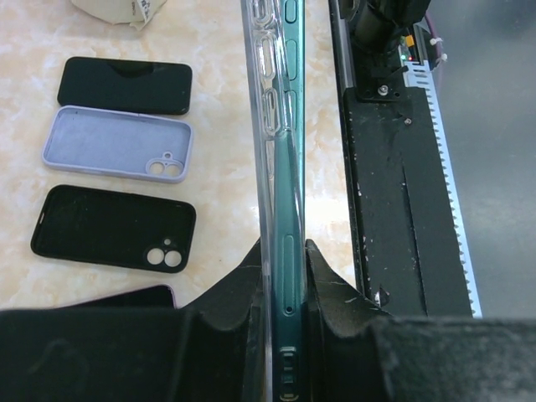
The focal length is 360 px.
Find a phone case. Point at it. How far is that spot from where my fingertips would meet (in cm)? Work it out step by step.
Where the fingertips would meet: at (285, 248), depth ~ 14.9 cm
Phone case: at (121, 144), depth ~ 40.4 cm
Forward = object depth - fingertip depth = 40.4 - 14.9 = 25.5 cm
Right of the fingertips ~ -18.4 cm
Down from the fingertips ~ -8.3 cm
Straight-line distance = sqrt(forward**2 + right**2 + down**2) = sqrt(25.5**2 + (-18.4)**2 + (-8.3)**2) = 32.5 cm
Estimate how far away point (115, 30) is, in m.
0.46
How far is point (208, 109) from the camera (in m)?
0.44
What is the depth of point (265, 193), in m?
0.10
